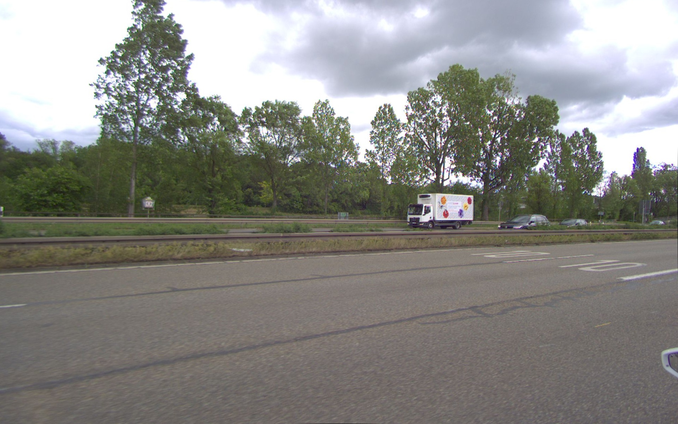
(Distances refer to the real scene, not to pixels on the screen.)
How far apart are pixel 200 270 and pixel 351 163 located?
108 feet

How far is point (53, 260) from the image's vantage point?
851 cm

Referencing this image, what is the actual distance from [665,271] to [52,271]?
1512cm

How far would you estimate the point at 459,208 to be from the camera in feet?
126

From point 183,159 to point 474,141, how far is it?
37614mm

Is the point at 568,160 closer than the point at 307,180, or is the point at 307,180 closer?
the point at 307,180

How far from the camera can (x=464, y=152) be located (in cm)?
4838

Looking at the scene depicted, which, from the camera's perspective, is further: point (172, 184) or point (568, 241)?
point (172, 184)

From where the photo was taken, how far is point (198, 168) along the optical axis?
110ft

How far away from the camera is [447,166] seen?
4947cm

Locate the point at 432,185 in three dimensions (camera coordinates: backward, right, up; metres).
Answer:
(-51.25, 13.45, 4.09)

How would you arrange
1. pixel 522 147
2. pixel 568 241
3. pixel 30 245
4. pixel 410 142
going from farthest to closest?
pixel 522 147
pixel 410 142
pixel 568 241
pixel 30 245

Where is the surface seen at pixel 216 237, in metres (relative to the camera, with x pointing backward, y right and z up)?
(-11.06, -3.99, -0.70)

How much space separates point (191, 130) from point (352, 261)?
25.7m

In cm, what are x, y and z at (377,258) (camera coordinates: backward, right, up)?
(-1048, 107, -128)

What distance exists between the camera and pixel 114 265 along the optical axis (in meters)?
8.49

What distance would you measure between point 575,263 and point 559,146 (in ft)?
235

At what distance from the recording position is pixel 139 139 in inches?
1118

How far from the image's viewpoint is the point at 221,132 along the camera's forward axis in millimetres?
30328

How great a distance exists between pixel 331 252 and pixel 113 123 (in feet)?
87.8

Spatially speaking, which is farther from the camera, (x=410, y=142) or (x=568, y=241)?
(x=410, y=142)

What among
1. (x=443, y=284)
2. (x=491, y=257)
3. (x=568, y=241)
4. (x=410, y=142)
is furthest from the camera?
(x=410, y=142)

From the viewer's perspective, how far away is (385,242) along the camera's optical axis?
13820 mm
